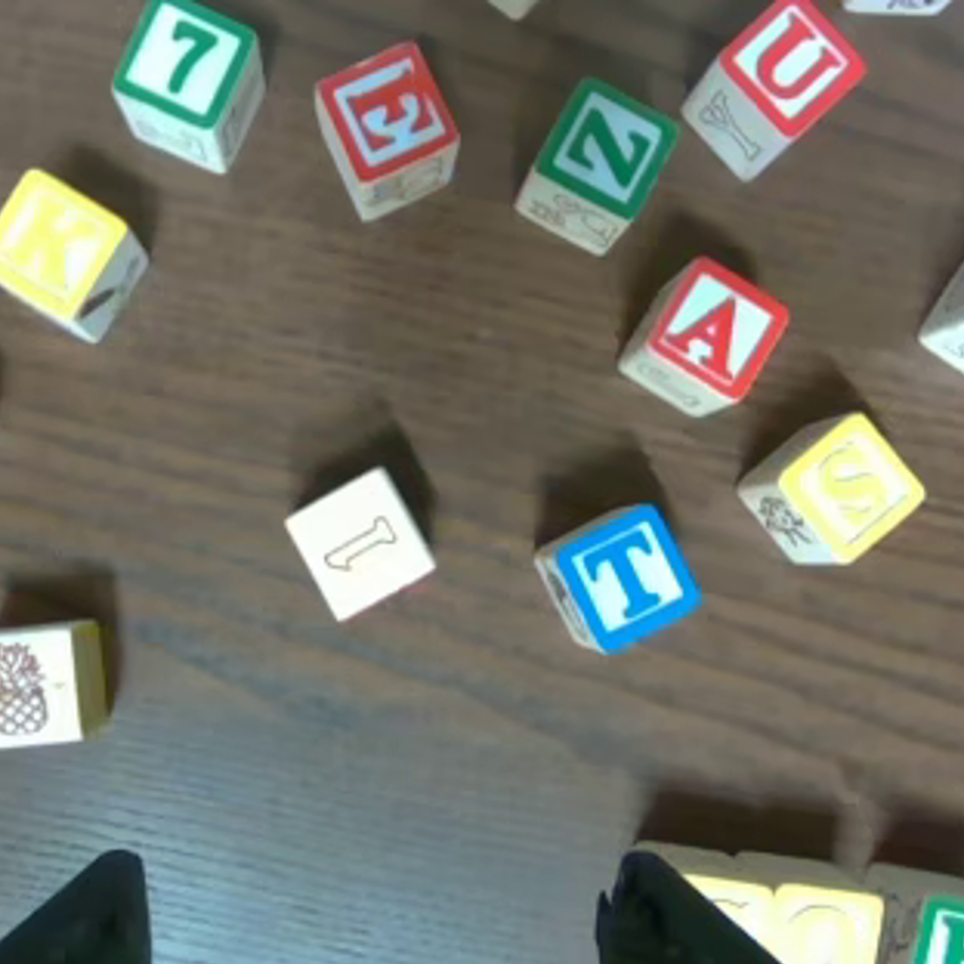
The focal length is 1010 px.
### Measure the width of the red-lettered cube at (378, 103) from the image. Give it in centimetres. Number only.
3.1

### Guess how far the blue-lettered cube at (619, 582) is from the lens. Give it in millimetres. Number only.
262

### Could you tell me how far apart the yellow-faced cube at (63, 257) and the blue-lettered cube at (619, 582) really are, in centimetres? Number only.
16.7

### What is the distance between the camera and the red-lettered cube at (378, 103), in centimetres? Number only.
26.1

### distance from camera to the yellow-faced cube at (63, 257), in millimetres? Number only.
259

